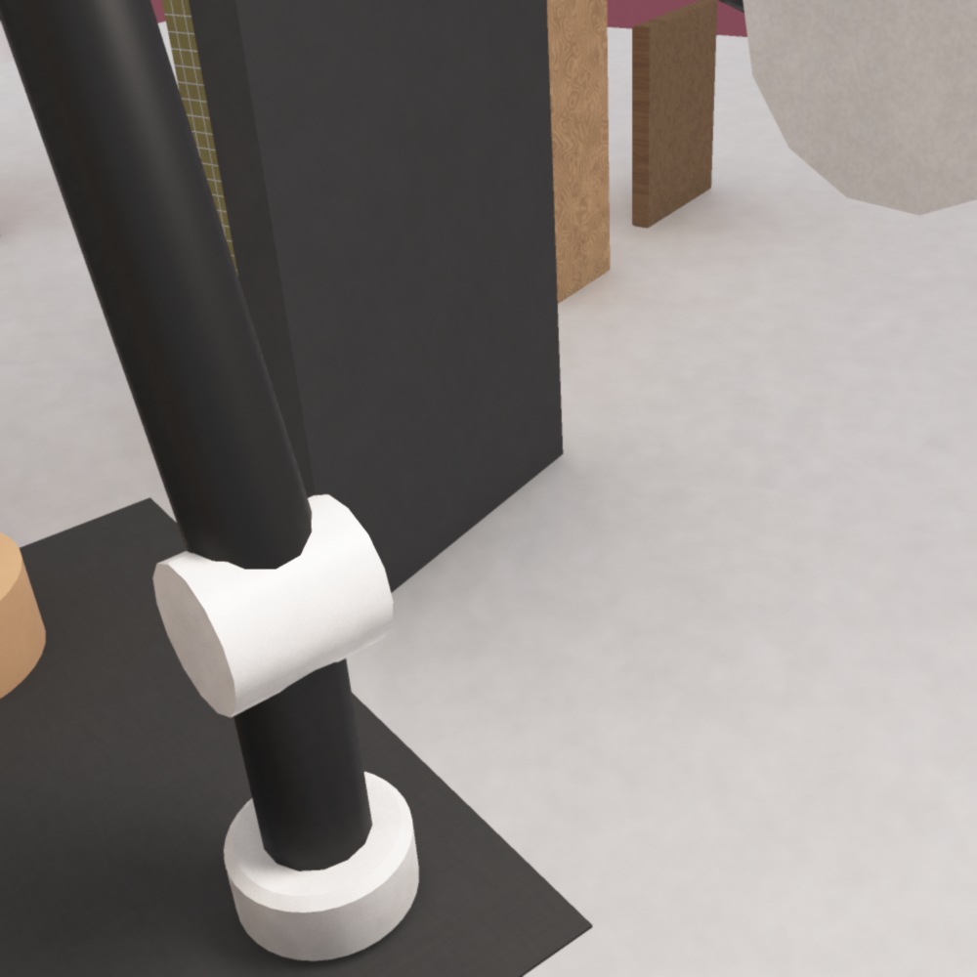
[INFO] the spot at pixel [220, 726]/the spot at pixel [708, 594] closer to camera: The spot at pixel [220, 726]
[INFO] sensor-to-spot at pixel [771, 218] distance: 10ft
[INFO] depth to the spot at pixel [744, 334]: 8ft
[INFO] the spot at pixel [364, 653] camera depth: 5ft
[INFO] est. distance the spot at pixel [744, 334] to the spot at pixel [344, 615]: 7ft
[INFO] the spot at pixel [708, 594] / the spot at pixel [220, 726] distance: 4ft
